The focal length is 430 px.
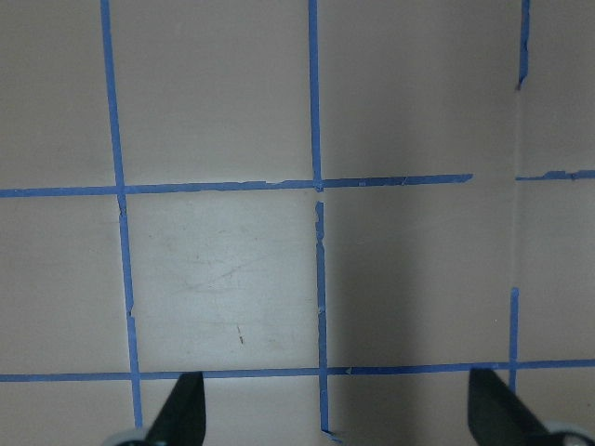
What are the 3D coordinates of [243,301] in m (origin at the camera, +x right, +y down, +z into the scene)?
(-0.071, 0.096, 0.541)

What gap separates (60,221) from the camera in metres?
0.529

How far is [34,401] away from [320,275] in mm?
408

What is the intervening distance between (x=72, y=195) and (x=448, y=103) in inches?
18.34

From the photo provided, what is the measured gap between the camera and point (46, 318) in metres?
0.545

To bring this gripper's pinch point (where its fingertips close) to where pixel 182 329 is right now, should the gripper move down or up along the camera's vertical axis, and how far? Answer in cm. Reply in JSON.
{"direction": "down", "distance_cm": 7.5}

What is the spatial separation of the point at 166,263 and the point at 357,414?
1.025 ft

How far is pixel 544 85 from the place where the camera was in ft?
1.658

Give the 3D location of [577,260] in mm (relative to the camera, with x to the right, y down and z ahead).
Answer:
(344, 44, 532)

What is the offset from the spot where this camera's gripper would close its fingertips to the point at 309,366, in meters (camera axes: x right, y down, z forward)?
(-0.001, 0.124, 0.391)

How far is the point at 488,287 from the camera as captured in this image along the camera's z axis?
0.537 m

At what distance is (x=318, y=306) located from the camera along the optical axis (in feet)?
1.775

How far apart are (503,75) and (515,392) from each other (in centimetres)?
39.6

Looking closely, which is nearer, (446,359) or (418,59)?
(418,59)

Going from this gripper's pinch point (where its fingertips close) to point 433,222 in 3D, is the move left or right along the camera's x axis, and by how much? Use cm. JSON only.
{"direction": "right", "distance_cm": 15.1}

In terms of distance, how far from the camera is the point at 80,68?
1.659ft

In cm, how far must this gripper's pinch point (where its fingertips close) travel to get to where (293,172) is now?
38.0

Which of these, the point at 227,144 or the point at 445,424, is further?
the point at 445,424

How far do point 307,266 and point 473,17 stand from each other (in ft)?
1.149

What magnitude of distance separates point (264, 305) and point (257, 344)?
52mm

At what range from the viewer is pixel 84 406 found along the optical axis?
22.05 inches

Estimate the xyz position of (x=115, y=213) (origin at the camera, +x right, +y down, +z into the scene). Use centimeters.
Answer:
(-22.5, -1.4, 52.8)

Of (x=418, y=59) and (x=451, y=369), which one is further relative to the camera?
(x=451, y=369)

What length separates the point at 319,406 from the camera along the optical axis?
0.558 m

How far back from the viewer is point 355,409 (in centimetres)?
55.9
